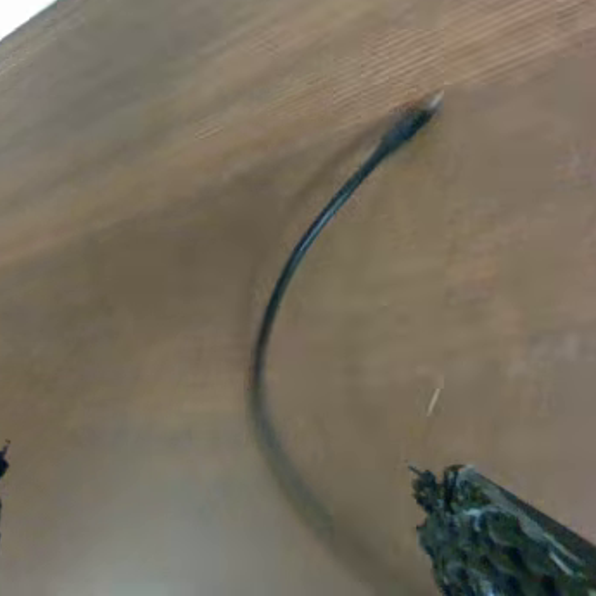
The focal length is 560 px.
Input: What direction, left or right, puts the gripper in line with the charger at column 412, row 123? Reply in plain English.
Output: To line up with the charger at column 412, row 123, the gripper must shift right.
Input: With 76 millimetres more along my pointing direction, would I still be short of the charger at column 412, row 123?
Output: yep
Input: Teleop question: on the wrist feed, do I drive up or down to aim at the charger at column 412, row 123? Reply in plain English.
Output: To face the charger at column 412, row 123 head-on, the arm should shift in its camera frame up.
